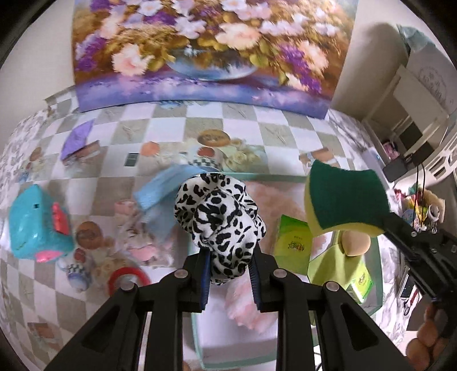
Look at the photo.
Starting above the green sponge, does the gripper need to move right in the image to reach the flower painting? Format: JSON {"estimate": "no"}
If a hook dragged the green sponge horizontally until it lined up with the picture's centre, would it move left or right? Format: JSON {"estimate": "left"}
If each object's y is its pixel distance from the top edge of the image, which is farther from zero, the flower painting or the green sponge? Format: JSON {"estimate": "the green sponge"}
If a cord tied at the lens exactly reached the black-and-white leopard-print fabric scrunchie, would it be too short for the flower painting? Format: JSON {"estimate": "yes"}
